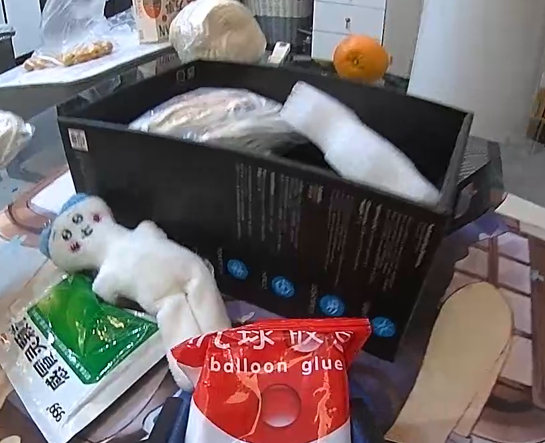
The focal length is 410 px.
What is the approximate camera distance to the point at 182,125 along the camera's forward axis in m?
0.20

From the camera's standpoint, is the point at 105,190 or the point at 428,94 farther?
the point at 428,94

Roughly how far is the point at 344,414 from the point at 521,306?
14.5cm

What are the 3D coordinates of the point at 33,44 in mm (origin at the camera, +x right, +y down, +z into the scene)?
(-1805, -1487, 2612)

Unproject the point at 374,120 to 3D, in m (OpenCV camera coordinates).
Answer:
(0.058, -0.059, 0.228)

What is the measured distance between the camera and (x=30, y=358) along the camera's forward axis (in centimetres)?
14.7

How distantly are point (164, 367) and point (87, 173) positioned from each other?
4.04 inches

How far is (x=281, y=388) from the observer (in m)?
0.10

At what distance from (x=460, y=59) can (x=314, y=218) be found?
323 millimetres

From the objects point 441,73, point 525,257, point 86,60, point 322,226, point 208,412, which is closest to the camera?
point 208,412

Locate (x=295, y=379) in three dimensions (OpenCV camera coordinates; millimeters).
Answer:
(6, 41, 102)

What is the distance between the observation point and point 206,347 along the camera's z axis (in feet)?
0.36

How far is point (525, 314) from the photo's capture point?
0.18 meters

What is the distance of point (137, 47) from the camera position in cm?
111.0

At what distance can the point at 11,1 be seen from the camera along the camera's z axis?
243.2 centimetres

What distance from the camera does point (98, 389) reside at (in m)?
0.13

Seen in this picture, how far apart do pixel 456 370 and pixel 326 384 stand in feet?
0.28

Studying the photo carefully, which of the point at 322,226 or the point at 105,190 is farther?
the point at 105,190

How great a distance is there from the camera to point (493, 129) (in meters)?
0.38

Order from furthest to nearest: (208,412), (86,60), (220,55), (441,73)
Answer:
(86,60), (220,55), (441,73), (208,412)

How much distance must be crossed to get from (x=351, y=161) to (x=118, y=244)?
111mm

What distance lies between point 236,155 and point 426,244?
69mm

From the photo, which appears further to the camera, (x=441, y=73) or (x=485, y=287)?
(x=441, y=73)
